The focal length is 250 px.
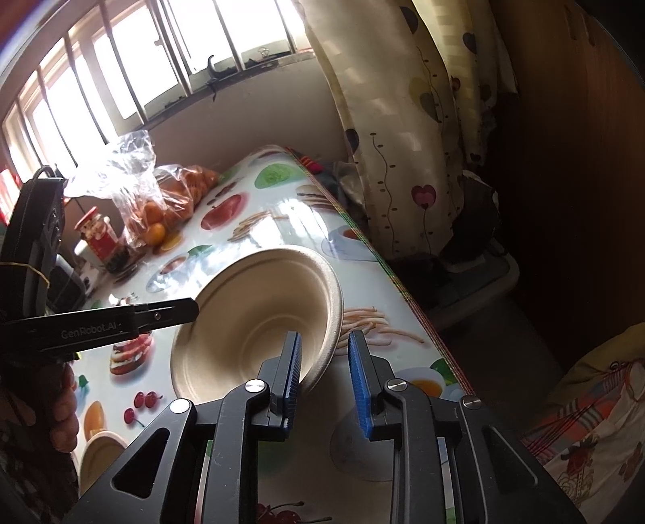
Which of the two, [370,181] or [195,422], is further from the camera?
[370,181]

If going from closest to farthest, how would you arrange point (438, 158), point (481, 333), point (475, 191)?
point (438, 158)
point (475, 191)
point (481, 333)

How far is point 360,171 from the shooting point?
0.390 m

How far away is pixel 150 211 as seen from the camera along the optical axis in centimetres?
35.6

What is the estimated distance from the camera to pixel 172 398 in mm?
176

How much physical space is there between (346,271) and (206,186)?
399mm

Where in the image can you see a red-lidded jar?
[99,238]

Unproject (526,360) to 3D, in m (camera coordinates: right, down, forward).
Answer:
(0.609, 0.259, 0.518)

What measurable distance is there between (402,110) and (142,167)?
19.38 inches

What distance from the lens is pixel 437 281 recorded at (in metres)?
0.543

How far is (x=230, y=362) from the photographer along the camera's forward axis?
0.176 meters

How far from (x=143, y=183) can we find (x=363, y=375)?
50.1cm

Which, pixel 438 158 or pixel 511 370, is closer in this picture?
pixel 438 158

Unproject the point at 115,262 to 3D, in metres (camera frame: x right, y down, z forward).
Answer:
(-0.414, -0.023, 0.371)

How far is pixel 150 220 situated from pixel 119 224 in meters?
0.215

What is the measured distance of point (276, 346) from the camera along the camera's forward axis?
0.182 metres

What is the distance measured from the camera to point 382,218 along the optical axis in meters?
0.416

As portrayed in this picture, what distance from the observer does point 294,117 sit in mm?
530

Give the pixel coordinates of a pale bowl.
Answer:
(101, 456)
